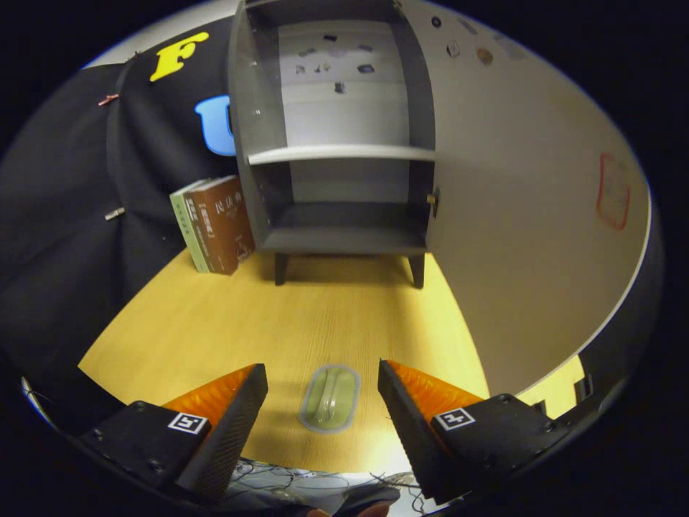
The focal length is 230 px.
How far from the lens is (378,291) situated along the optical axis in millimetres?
513

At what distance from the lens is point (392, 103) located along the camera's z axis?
499 millimetres

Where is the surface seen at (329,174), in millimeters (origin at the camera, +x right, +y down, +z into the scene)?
(-39, -288, 659)

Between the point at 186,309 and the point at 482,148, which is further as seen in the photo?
the point at 186,309

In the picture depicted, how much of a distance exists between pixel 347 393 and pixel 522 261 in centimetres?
30.8

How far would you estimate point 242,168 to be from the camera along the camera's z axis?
0.35 metres

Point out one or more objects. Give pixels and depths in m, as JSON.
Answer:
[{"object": "wooden table", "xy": [202, 329], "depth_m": 0.403}, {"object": "cabinet", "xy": [335, 237], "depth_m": 0.492}]

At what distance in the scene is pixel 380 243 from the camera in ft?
1.53

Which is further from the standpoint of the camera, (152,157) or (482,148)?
(152,157)

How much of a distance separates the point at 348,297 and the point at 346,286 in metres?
0.04

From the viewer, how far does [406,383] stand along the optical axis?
0.10m

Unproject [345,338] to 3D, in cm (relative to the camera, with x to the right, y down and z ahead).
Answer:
(0.4, 16.4, 40.0)

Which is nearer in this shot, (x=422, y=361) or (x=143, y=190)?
(x=422, y=361)

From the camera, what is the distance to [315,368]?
34.4 centimetres

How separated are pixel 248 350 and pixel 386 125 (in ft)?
2.29

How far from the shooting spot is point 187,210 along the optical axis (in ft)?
1.51

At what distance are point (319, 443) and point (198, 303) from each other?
437 millimetres

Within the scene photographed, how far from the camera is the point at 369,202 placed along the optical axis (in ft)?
2.29
